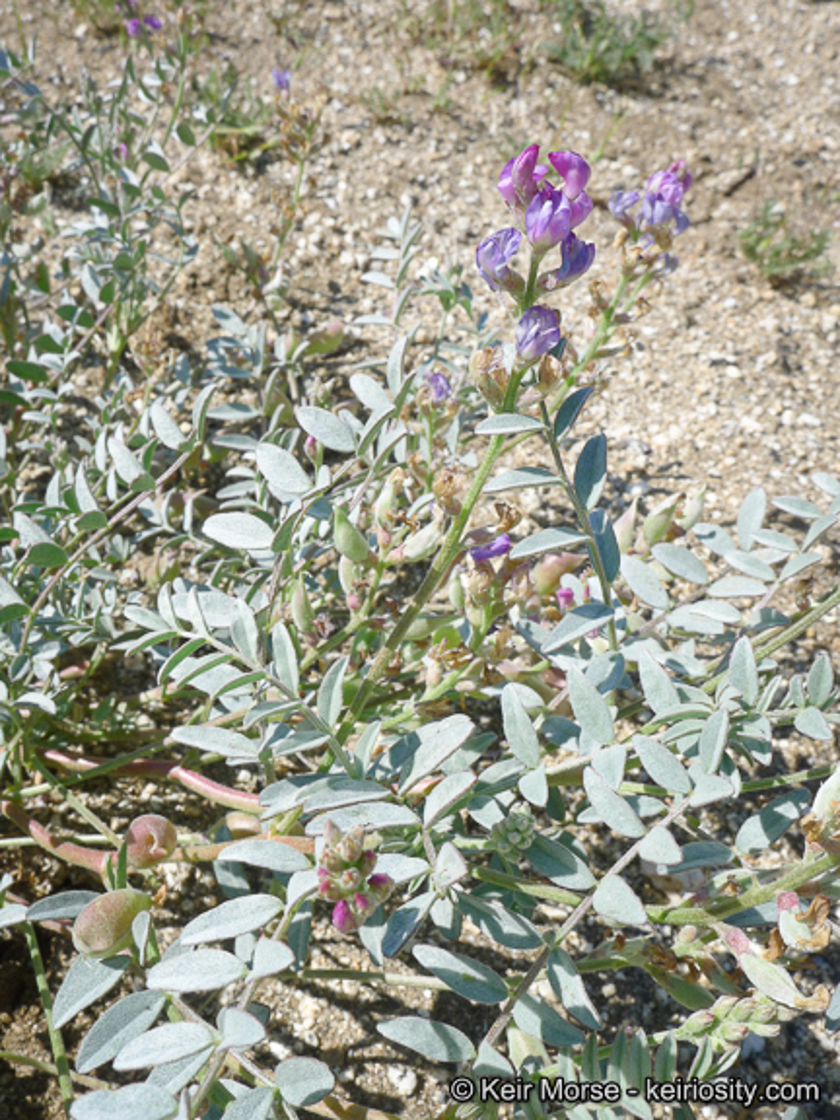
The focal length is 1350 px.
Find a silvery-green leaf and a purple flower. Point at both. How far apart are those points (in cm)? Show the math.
Silvery-green leaf: pixel (366, 817), depth ≈ 26.1 cm
Purple flower: pixel (547, 218), depth ≈ 24.6 cm
Offset in the image plane ≈ 11.7 cm
Depth offset = 26.1 − 24.6 = 1.5 cm
Total distance = √(offset in the image plane² + depth offset²) = √(11.7² + 1.5²) = 11.8 cm
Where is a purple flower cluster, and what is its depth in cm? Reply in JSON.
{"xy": [541, 236], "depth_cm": 24.7}
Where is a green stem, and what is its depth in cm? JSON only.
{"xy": [424, 588], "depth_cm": 27.3}
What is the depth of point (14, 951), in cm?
36.8
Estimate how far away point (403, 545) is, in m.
0.295
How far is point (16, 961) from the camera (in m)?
0.367
